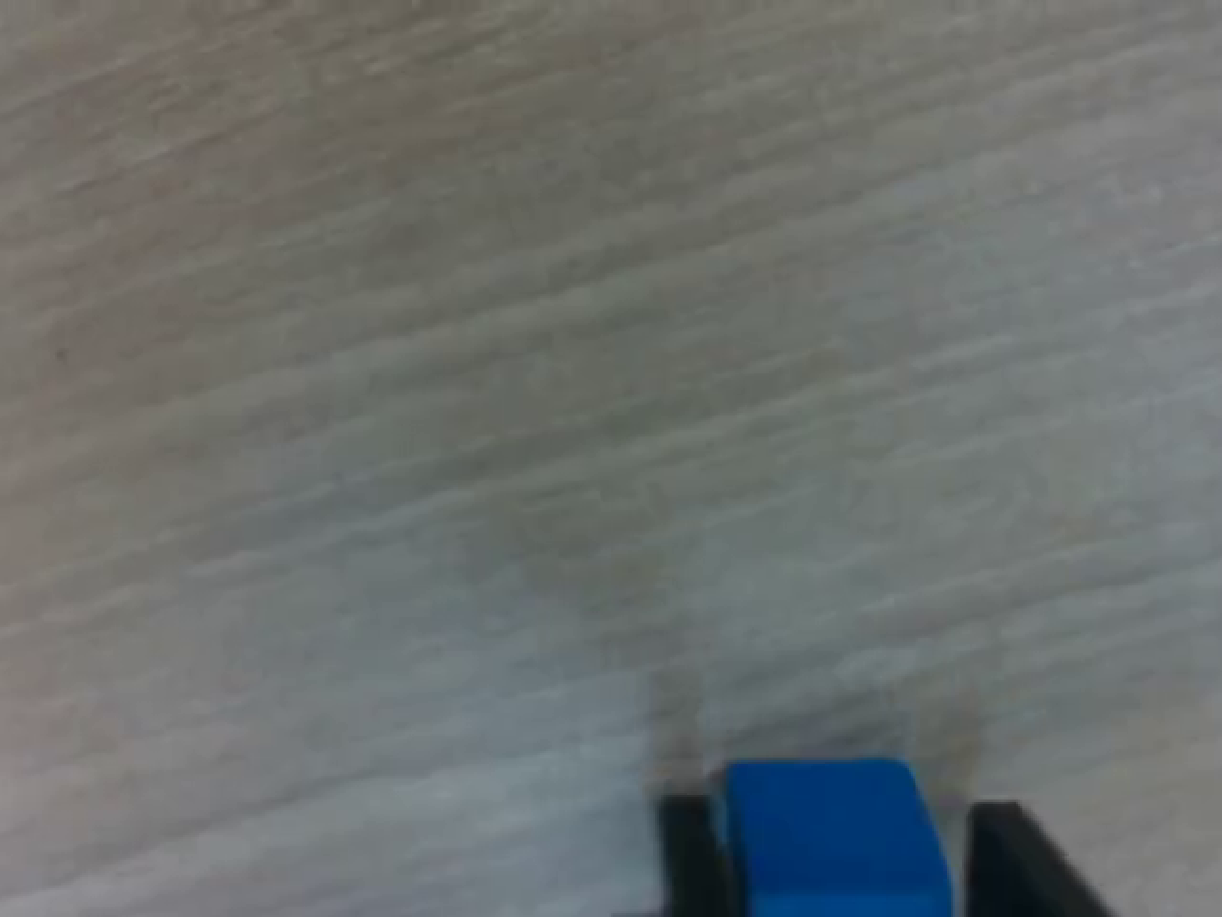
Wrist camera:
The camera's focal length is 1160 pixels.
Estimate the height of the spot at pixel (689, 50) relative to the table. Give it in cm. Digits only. 0
